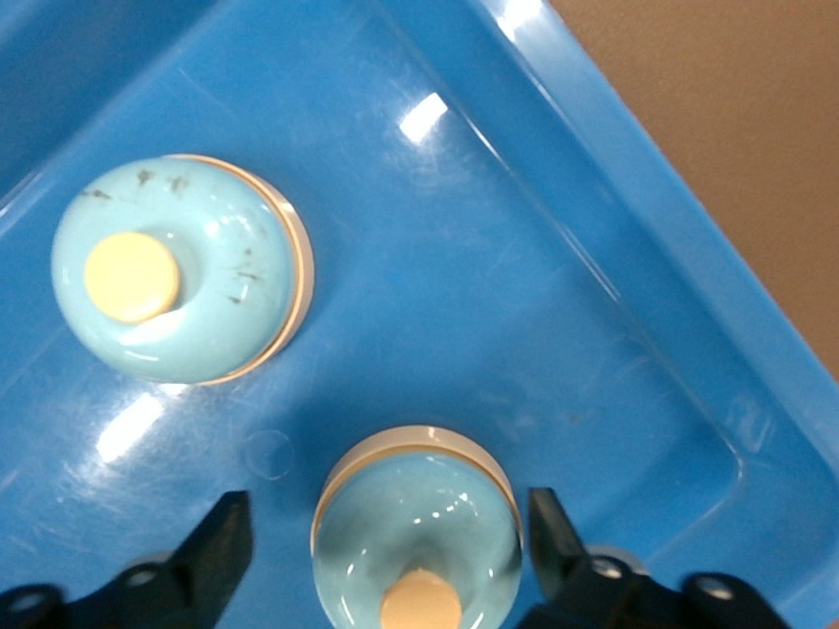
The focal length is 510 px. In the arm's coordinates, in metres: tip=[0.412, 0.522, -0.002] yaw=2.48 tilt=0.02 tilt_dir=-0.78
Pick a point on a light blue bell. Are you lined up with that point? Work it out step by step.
Light blue bell: pixel (417, 523)
Spot straight below the gripper: (389, 501)
Gap right in the image ≈ 0.010 m
Gap up in the image ≈ 0.012 m (as if seen from straight overhead; perspective puts the point's pixel below the landing spot)
Image right, in the arm's axes = (cos(yaw), sin(yaw)) = (cos(2.48), sin(2.48)) = (-0.789, 0.614)
Image up, in the arm's axes = (-sin(yaw), cos(yaw)) = (-0.614, -0.789)
Move = gap right · image right + gap up · image up = 0.010 · (-0.789, 0.614) + 0.012 · (-0.614, -0.789) = (-0.015, -0.003) m
Goal = tip + move = (0.412, 0.522) + (-0.015, -0.003) = (0.397, 0.519) m
Length of the move = √((-0.015)² + (-0.003)²) = 0.015 m
Lined up (within 0.02 m)? 0.015 < 0.02, so yes
